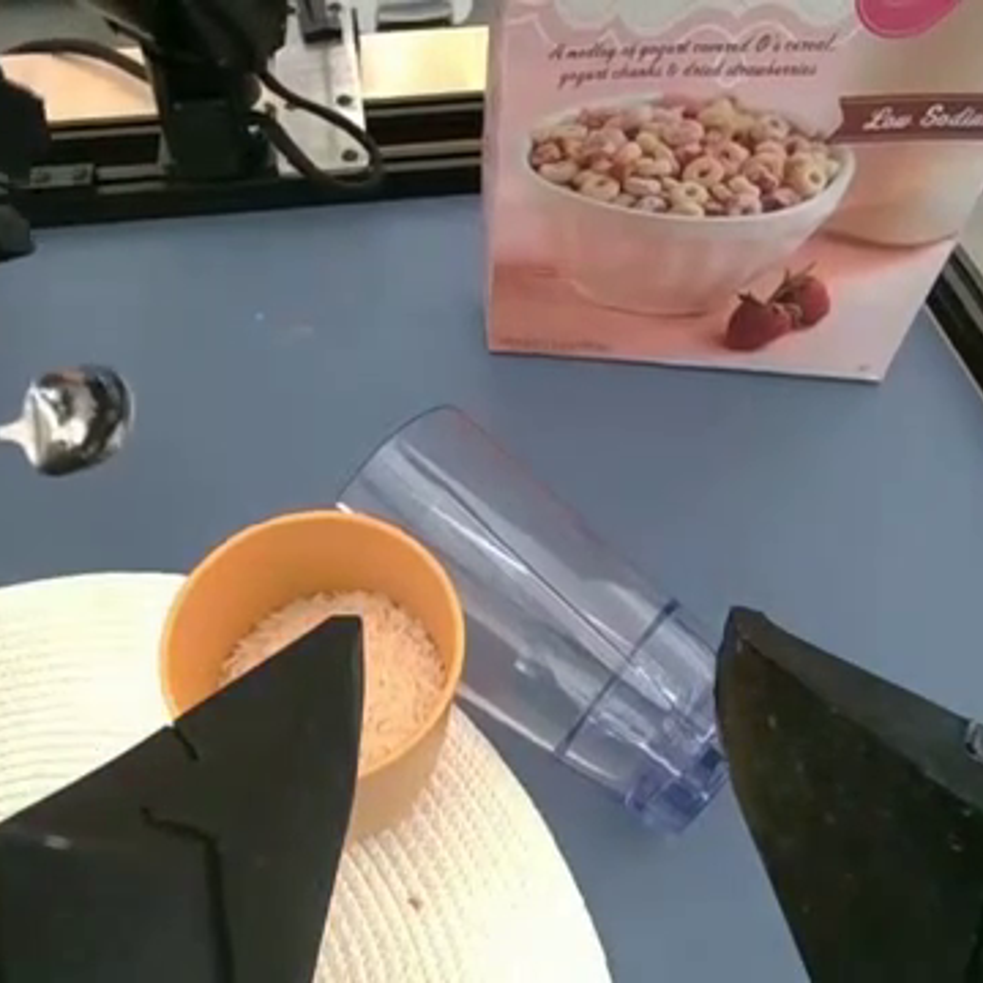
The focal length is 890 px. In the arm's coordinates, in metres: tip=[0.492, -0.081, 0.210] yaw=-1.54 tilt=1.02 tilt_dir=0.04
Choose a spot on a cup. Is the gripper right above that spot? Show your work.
Cup: pixel (228, 593)
Where the gripper would land: (495, 972)
Error right in the image ≈ -0.075 m
Error up in the image ≈ 0.079 m
Image right, in the arm's axes = (cos(yaw), sin(yaw)) = (cos(-1.54), sin(-1.54)) = (0.031, -1.000)
Image up, in the arm's axes = (-sin(yaw), cos(yaw)) = (1.000, 0.031)
Move = error right × image right + error up × image up = -0.075 × (0.031, -1.000) + 0.079 × (1.000, 0.031) = (0.077, 0.077) m
Goal = tip + move = (0.492, -0.081) + (0.077, 0.077) = (0.569, -0.004) m
Length of the move = √(0.077² + 0.077²) = 0.109 m
Lined up (within 0.02 m)? 0.109 ≥ 0.02, so no
